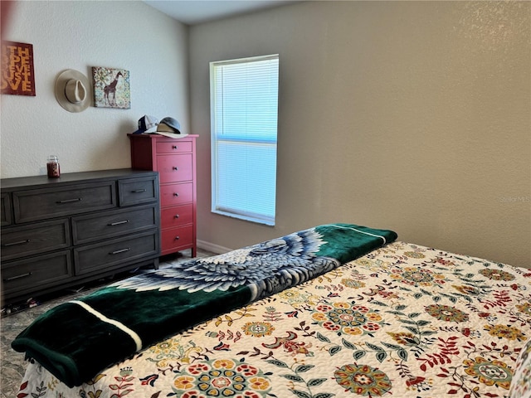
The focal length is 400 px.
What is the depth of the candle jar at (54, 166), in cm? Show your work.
Endpoints: (52, 155), (54, 178)
Real size ≈ 17.1 cm
Apparent size = √((54 - 52)² + (178 - 155)²) = 23 px
Distance = focal length · real size / apparent size = 400 · 17.1 / 23 = 297.4 cm
